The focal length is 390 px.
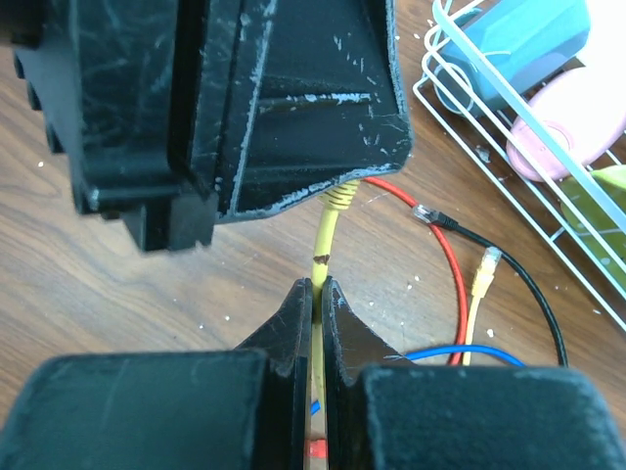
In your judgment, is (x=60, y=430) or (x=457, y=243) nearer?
(x=60, y=430)

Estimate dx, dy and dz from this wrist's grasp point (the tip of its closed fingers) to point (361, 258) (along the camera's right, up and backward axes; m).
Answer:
(0.038, 0.003, -0.197)

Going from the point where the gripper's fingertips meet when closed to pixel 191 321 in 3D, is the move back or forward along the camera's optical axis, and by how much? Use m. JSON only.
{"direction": "forward", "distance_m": 0.172}

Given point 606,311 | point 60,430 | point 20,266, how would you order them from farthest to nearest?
point 606,311 > point 20,266 > point 60,430

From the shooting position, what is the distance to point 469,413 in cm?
3.1

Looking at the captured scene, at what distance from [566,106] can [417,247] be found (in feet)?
0.520

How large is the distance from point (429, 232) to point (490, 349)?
114 mm

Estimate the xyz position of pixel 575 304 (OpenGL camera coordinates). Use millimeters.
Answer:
(239, -59, -357)

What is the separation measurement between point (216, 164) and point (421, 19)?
0.427 metres

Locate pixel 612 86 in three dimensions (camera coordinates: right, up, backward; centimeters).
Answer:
(23.6, 12.5, -30.7)

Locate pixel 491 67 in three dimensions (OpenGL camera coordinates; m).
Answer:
(0.118, 0.120, -0.263)

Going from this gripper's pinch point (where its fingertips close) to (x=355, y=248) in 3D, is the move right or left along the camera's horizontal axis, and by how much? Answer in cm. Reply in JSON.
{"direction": "right", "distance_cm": 3.3}

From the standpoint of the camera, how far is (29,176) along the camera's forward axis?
33.3 centimetres

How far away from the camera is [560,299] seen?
35.7 cm

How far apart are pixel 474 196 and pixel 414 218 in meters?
0.066

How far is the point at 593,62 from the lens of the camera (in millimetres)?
346

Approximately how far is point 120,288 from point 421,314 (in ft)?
0.849

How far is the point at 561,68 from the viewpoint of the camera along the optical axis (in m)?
0.335

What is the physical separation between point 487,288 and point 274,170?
1.041 ft

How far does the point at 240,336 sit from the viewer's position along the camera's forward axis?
323 millimetres

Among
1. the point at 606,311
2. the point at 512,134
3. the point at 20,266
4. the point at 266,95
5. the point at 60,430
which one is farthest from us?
the point at 606,311

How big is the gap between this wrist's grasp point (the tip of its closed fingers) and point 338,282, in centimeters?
19.2

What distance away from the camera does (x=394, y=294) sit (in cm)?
34.2

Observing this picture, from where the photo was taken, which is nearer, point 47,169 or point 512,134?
point 512,134

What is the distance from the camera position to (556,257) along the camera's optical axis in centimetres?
36.5

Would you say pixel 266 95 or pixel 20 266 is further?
pixel 20 266

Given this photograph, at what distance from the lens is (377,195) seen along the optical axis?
36.0 centimetres
